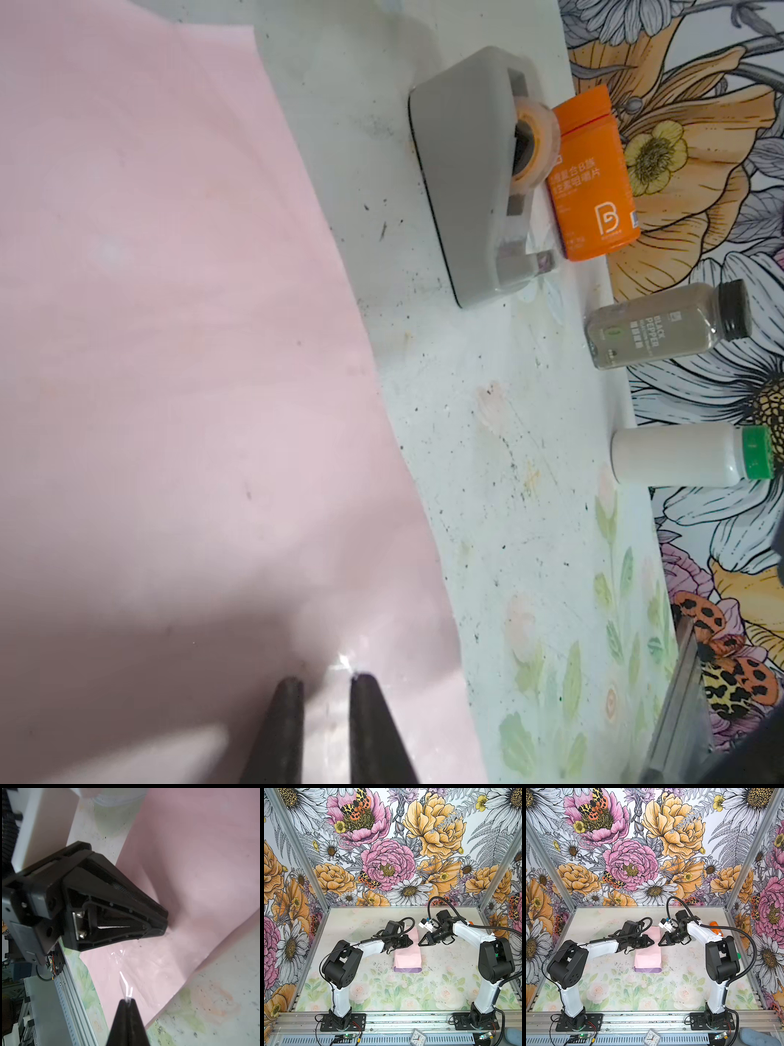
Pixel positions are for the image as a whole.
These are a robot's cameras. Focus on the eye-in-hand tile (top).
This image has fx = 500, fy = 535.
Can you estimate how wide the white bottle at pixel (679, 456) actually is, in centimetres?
4.9 centimetres.
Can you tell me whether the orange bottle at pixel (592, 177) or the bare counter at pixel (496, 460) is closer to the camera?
The bare counter.
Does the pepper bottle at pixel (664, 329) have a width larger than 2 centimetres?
Yes.
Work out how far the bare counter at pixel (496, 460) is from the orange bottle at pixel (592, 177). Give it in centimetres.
22.5 centimetres.
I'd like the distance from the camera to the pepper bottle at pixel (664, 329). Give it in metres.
0.398 metres.
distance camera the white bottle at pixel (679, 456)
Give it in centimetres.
41.8 centimetres.
